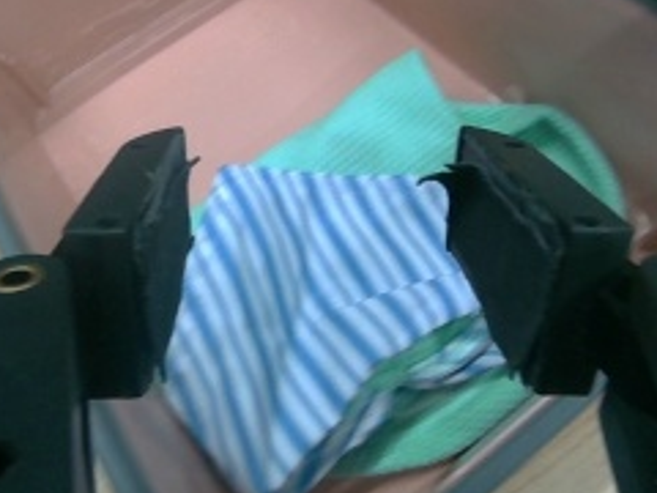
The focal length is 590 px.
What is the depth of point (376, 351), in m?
0.174
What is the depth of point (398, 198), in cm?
21.7
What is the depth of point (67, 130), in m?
0.292
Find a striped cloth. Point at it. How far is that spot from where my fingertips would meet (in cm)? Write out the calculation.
Where the fingertips would meet: pixel (333, 217), depth ≈ 11.2 cm
Striped cloth: pixel (324, 280), depth ≈ 20.4 cm
Ahead = object depth - fingertip depth = 20.4 - 11.2 = 9.2 cm
Right of the fingertips ≈ 0.6 cm
Down from the fingertips ≈ 2.7 cm
Total distance = √(ahead² + right² + down²) = √(9.2² + 0.6² + 2.7²) = 9.6 cm
